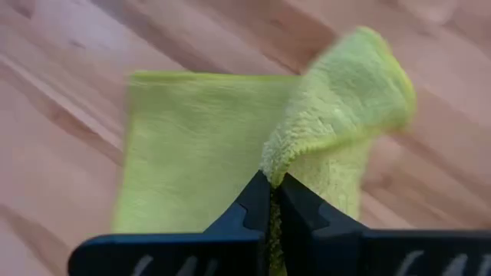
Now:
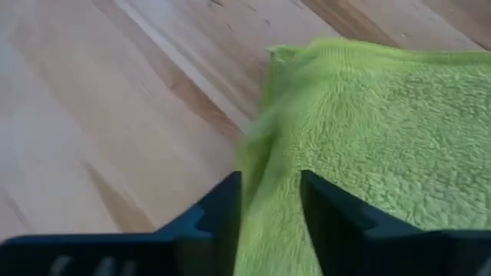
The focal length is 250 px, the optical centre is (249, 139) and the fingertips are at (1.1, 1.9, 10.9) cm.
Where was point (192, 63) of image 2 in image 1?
[65, 97]
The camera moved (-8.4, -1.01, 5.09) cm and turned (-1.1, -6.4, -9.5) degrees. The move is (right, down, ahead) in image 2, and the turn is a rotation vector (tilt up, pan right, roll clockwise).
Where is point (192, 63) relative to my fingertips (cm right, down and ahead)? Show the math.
Same point in image 1: (65, 97)
Lens distortion: small
Without the rotation = (65, 97) rotated by (1.1, 6.4, 9.5) degrees = (113, 69)
Parallax in x = 113 - 192 = -79 px
Pixels from centre = 113 - 249 = -136 px
Depth = (focal length * move right - pixels from centre * move ahead) / parallax = (250 * (-8.4) - (-136) * 5.09) / (-79) = (-2100 - (-692.24)) / (-79) = -1407.76 / (-79) = 17.8 cm
Right of the camera = (x - centre x) * depth / focal length = (192 - 249) * 17.8 / 250 = -4.1 cm
Down from the camera = (y - centre y) * depth / focal length = (63 - 139) * 17.8 / 250 = -5.4 cm
From the fingertips = (right, down, depth) - fingertips = (-4.1, -5.4, 17.8) - (1.1, 1.9, 10.9) = (-5.2, -7.3, 6.9) cm
Between the fingers? no
